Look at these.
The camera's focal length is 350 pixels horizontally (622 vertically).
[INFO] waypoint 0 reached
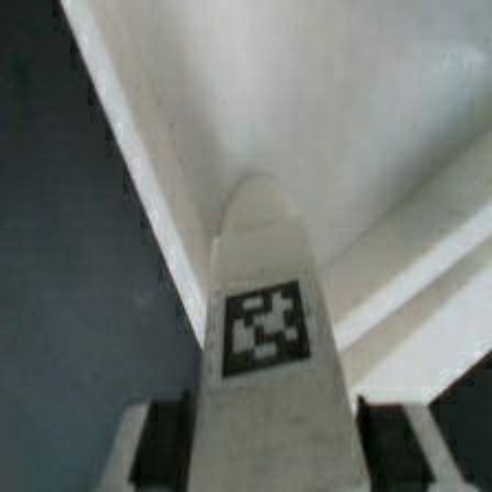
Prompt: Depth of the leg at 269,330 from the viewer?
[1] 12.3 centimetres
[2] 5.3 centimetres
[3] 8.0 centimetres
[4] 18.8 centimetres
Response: [3]

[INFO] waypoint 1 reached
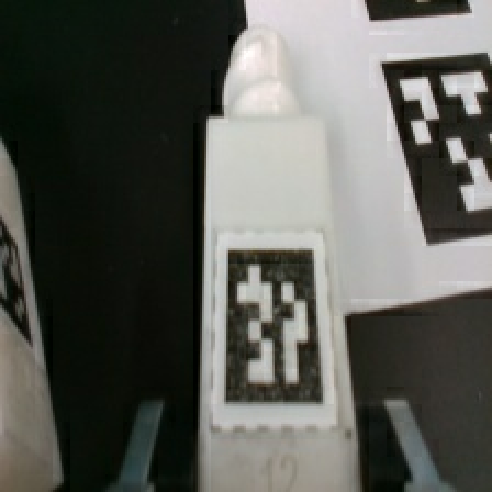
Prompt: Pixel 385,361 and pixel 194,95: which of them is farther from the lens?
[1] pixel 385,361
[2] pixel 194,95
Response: [2]

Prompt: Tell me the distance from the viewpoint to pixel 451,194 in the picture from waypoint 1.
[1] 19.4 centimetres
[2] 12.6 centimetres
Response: [2]

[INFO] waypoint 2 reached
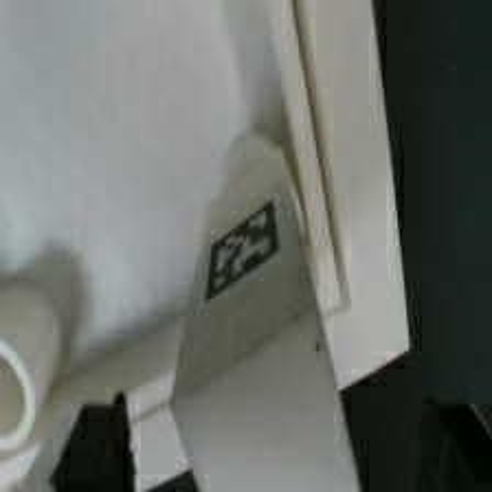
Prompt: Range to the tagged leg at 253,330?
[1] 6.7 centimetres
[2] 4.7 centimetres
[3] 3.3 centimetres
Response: [1]

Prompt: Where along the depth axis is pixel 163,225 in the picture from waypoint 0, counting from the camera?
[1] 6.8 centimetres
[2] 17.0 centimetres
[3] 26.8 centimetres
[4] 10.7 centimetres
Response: [4]

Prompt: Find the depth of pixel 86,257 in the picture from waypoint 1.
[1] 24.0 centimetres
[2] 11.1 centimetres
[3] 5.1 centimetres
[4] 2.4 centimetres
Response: [2]

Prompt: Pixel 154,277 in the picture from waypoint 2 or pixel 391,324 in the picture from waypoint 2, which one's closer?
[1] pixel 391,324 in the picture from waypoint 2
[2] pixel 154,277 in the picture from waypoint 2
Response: [1]

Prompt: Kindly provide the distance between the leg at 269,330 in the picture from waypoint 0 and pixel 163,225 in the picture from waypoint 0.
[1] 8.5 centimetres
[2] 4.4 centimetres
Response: [2]

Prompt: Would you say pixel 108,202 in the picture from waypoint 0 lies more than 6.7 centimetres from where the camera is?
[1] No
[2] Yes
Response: [2]

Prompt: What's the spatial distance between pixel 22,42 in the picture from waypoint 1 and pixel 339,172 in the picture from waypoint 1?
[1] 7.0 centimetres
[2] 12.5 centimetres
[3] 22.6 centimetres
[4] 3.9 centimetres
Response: [2]

